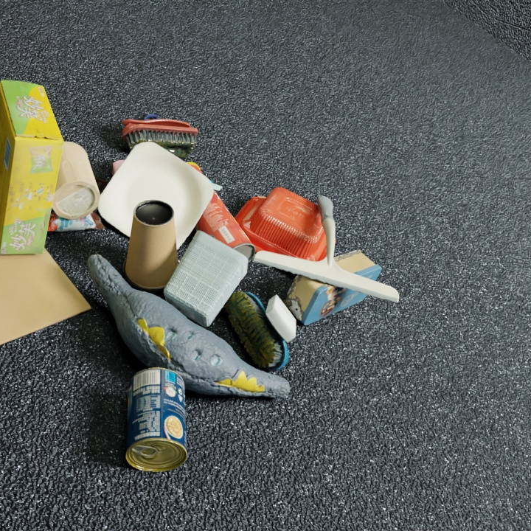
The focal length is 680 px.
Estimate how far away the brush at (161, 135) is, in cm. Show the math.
Edges: (123, 128), (196, 143)
True span across the line of sight ≈ 14.6 cm
Span in the image = √((196 − 123)² + (143 − 128)²) = 75 px
Distance from the camera = focal length × true span / span in the image = 680 × 14.6 / 75 = 132.4 cm
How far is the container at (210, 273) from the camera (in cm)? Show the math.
Edges: (226, 245), (185, 315)
True span across the line of sight ≈ 12.4 cm
Span in the image = √((226 − 185)² + (315 − 245)²) = 81 px
Distance from the camera = focal length × true span / span in the image = 680 × 12.4 / 81 = 104.1 cm
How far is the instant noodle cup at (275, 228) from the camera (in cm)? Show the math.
Edges: (235, 218), (322, 218)
True span across the line of sight ≈ 15.9 cm
Span in the image = 322 − 235 = 87 px
Distance from the camera = focal length × true span / span in the image = 680 × 15.9 / 87 = 124.3 cm
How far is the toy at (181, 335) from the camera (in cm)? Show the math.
Edges: (87, 263), (287, 397)
True span across the line of sight ≈ 34.1 cm
Span in the image = √((287 − 87)² + (397 − 263)²) = 241 px
Distance from the camera = focal length × true span / span in the image = 680 × 34.1 / 241 = 96.2 cm
